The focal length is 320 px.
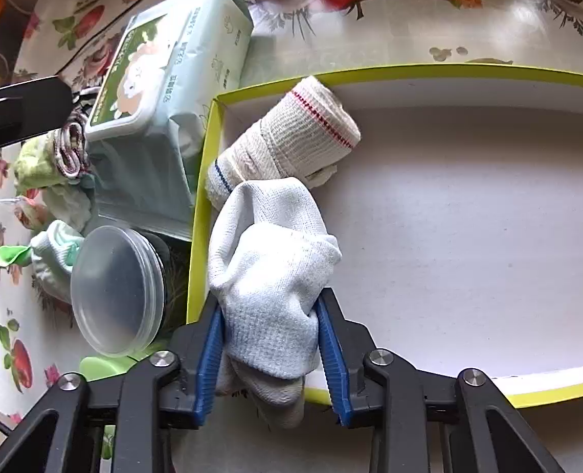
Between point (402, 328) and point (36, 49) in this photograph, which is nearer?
point (402, 328)

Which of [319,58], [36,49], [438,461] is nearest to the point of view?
[438,461]

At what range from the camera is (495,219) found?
136 mm

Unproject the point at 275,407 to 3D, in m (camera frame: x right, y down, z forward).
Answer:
(-0.005, 0.068, 0.111)

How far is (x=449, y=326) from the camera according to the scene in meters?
0.139

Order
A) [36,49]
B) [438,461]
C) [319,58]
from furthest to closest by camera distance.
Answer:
1. [36,49]
2. [319,58]
3. [438,461]

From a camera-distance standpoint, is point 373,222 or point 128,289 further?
point 373,222

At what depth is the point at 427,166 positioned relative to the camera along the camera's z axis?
0.153m

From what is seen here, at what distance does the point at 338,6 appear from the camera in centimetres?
18.5

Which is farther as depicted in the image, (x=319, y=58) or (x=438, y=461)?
(x=319, y=58)

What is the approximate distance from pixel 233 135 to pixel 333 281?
0.102 m

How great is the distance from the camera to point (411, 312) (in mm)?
146

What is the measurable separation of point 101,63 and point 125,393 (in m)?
0.374

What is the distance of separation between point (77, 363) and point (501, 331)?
1.082ft

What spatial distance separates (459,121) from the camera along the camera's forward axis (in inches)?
5.81

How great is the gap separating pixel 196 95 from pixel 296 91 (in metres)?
0.058

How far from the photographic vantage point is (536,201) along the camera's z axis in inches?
5.06

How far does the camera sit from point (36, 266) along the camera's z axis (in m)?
0.195

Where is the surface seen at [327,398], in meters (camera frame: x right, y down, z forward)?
(0.016, 0.070, 0.123)

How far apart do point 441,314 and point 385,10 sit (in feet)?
0.649

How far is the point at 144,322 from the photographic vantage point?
132 millimetres

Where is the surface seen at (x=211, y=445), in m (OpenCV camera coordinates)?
(-0.051, 0.144, 0.175)

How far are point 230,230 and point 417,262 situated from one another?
0.302 ft
